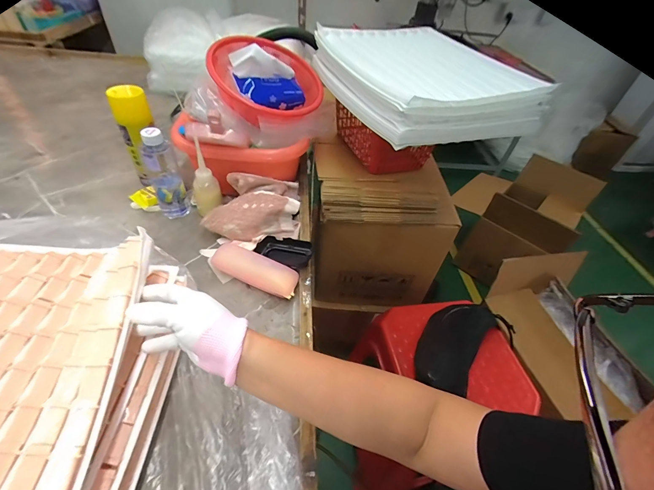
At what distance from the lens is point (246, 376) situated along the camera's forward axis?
29.3 cm

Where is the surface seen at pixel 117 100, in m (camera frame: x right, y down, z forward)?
(-0.392, -0.270, 0.571)

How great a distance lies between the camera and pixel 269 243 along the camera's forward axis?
0.584m

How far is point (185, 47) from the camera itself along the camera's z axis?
0.957 metres

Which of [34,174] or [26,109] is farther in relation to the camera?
[26,109]

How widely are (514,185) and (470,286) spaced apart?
499 mm

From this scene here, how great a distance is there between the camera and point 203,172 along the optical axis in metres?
0.592

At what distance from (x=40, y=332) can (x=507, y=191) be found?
1.587 m

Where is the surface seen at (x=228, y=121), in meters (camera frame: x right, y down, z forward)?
(-0.198, -0.249, 0.614)

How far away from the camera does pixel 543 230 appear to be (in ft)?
3.689

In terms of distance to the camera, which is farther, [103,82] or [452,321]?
[103,82]

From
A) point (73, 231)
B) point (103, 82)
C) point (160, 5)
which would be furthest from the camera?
point (160, 5)

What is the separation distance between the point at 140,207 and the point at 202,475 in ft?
1.697

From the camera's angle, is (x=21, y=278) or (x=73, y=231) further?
(x=73, y=231)

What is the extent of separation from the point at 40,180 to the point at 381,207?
0.751m

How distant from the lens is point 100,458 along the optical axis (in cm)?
28.3

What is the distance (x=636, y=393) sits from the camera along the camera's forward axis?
2.601ft

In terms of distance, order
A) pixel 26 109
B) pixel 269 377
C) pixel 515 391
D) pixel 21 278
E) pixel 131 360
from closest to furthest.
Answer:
1. pixel 269 377
2. pixel 131 360
3. pixel 21 278
4. pixel 515 391
5. pixel 26 109

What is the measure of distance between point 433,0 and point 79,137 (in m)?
1.728

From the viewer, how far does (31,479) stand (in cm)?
24.2

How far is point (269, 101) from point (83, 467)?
0.604 m

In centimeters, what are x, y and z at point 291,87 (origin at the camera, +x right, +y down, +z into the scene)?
(-7.4, -33.0, 63.9)

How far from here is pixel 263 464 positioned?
0.359 meters
